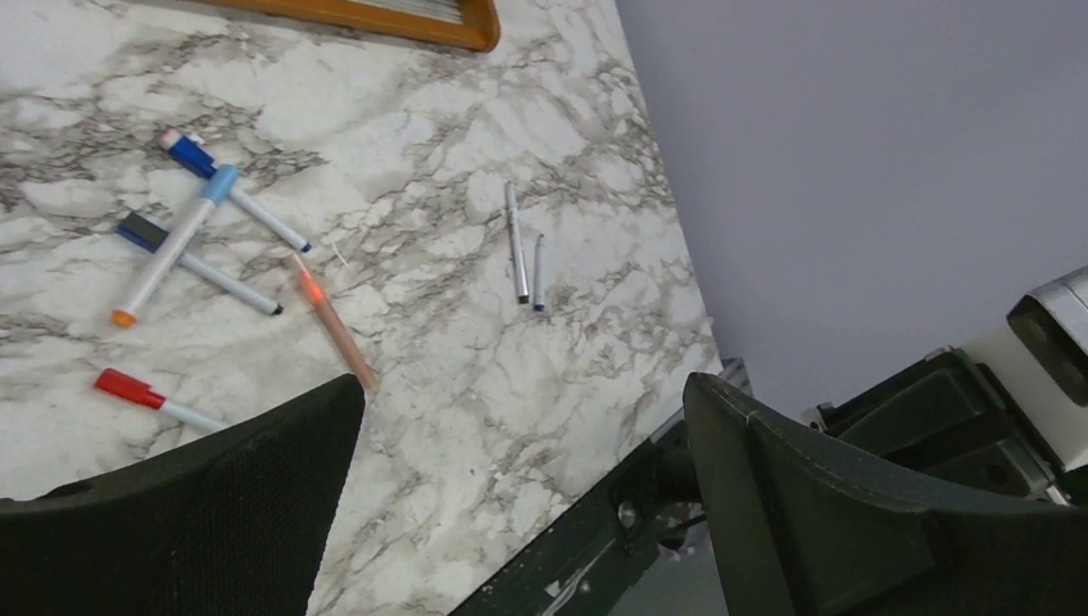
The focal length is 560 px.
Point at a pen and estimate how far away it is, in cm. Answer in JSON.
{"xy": [168, 253], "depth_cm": 32.8}
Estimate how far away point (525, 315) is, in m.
0.576
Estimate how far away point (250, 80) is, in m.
0.404
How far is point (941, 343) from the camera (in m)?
0.724
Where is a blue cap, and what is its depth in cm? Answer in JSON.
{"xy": [217, 189], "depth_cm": 35.5}
